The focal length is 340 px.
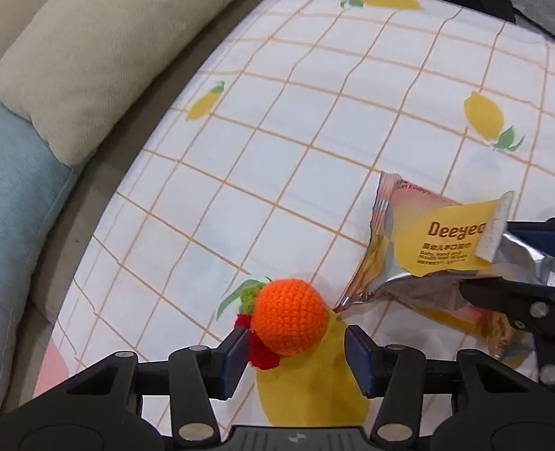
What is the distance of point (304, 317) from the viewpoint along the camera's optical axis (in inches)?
5.78

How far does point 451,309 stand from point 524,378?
0.09 meters

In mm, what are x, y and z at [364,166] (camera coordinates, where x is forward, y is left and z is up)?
(210, -55, 39)

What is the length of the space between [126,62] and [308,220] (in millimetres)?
231

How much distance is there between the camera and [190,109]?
29.2 cm

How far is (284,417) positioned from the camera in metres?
0.17

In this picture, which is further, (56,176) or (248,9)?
(248,9)

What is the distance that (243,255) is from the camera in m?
0.22

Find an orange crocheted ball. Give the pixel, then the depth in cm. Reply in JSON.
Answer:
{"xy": [290, 317], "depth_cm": 14.6}

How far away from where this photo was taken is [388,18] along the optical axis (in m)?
0.26

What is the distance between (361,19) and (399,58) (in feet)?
0.23

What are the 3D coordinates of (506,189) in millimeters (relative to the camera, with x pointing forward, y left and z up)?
(169, -137, 24)

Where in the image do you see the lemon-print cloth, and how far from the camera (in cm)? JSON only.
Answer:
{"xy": [305, 132], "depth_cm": 23.6}

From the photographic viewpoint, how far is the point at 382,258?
149 millimetres

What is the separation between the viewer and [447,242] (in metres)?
0.12

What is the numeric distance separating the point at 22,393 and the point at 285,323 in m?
0.40

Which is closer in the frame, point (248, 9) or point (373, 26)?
point (373, 26)

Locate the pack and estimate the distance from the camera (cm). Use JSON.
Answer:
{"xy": [427, 245], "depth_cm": 13.2}

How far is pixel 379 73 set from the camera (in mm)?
232
